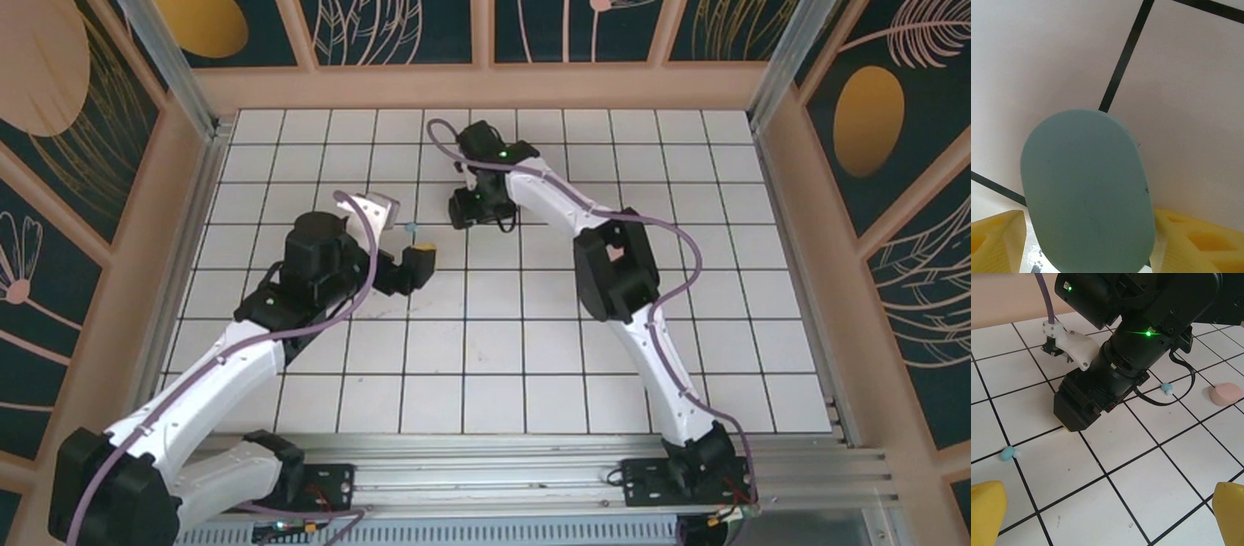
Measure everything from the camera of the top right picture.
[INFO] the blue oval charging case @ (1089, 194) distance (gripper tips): 23 mm.
